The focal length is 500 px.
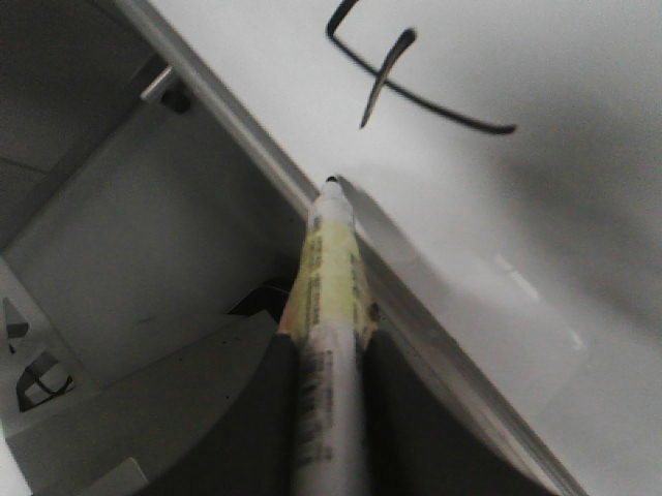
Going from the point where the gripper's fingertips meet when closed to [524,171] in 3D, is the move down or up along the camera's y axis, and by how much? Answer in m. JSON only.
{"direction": "up", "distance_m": 0.049}

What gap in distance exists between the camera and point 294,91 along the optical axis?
0.190m

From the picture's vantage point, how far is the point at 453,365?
0.185 metres

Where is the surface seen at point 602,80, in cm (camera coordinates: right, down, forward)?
(5.5, -3.2, 10.5)

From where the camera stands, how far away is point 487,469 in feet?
0.217

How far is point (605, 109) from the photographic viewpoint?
10.8cm

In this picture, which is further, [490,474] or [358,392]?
[358,392]

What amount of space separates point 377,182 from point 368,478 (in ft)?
0.370

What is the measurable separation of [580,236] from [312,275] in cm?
6.7

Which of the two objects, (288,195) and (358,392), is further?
(288,195)

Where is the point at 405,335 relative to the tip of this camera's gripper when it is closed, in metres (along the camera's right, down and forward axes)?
(0.026, 0.005, 0.076)

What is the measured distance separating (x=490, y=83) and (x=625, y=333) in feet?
0.237

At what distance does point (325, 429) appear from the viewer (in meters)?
0.086

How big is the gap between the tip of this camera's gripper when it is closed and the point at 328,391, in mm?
25

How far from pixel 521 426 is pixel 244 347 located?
0.678 m

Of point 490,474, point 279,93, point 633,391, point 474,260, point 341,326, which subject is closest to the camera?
point 490,474

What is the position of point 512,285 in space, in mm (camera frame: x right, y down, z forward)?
(53, 14, 152)

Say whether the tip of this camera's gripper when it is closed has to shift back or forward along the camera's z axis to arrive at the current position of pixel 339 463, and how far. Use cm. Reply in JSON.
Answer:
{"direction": "back", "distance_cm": 3.7}

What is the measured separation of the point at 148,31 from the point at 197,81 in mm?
42

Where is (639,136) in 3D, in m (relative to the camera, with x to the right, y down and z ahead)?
(0.063, -0.021, 0.105)

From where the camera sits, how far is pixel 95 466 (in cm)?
50.6

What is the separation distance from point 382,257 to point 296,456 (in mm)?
118

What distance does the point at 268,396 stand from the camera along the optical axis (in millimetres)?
87

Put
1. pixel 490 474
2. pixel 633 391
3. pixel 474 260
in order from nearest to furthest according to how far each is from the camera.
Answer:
pixel 490 474, pixel 633 391, pixel 474 260

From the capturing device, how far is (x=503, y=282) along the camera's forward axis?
0.155 metres

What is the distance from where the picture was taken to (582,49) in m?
0.105

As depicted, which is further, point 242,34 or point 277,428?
point 242,34
